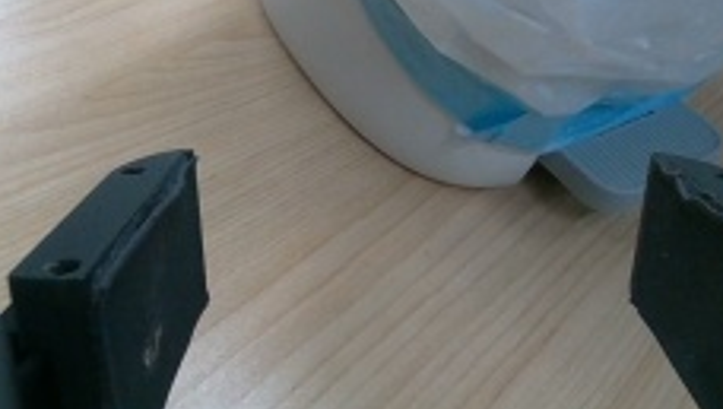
Q: Is the surface at (242, 20) or the surface at (77, 166) the nearer one?
A: That's the surface at (77, 166).
Q: Tell me how far into the scene the surface at (477, 274) sits, measured from the camera. No need to be exact.
A: Approximately 232 millimeters.
Q: Determine whether the surface at (334, 14) is located at a distance greater than 400 millimeters from the camera.
A: Nope.
Q: Camera-to-surface at (410, 144) range? No need to be exact.
A: The surface at (410, 144) sits about 244 millimeters away.
Q: Give the depth of the surface at (36, 226) relative to the camera. No need to be exact.
A: The surface at (36, 226) sits about 215 millimeters away.
Q: Report the point-to-point distance between the surface at (242, 20) and the surface at (36, 226). No need to be exact.
A: Just about 130 millimeters.
